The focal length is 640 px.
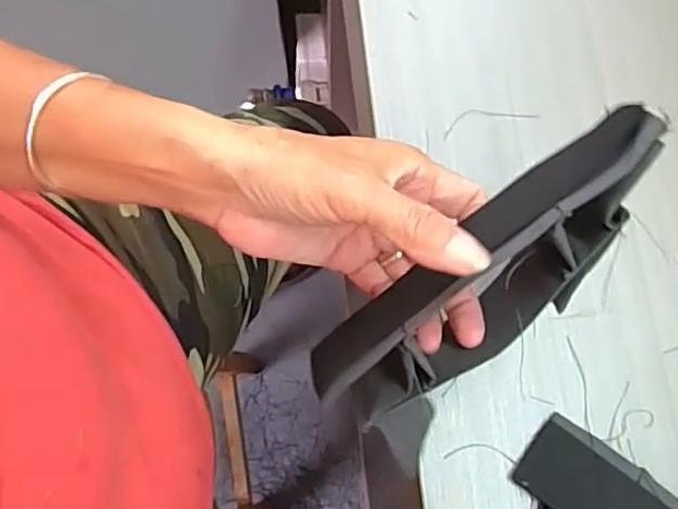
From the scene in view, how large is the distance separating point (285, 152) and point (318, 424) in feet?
2.776

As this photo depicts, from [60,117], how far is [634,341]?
1.005 ft

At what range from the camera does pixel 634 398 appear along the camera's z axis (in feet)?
1.106

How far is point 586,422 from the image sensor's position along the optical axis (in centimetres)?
33.3

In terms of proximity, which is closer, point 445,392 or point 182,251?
point 445,392

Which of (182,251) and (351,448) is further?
(351,448)

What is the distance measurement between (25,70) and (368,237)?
0.536ft

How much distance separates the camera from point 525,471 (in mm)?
325

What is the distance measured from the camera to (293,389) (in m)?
1.061

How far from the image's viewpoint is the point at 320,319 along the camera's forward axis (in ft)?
3.621

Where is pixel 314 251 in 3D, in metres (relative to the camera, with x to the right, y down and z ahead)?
(-0.011, -0.001, 0.308)

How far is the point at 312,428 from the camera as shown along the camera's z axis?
1.039 meters

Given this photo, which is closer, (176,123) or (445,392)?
(176,123)

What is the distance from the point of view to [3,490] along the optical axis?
235 millimetres

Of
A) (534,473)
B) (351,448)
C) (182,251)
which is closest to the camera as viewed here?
(534,473)

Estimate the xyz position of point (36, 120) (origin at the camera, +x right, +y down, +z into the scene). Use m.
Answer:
(-0.127, -0.056, 0.286)

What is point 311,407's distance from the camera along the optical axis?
104.3 cm

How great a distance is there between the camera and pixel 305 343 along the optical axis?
1093 millimetres

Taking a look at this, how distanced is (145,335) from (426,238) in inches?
7.31

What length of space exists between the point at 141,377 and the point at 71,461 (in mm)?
71

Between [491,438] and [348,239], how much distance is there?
0.130m

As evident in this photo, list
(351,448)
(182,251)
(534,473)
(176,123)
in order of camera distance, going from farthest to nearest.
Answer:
(351,448) → (182,251) → (534,473) → (176,123)

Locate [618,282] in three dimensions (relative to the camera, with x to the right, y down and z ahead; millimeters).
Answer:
(156, 16, 347)
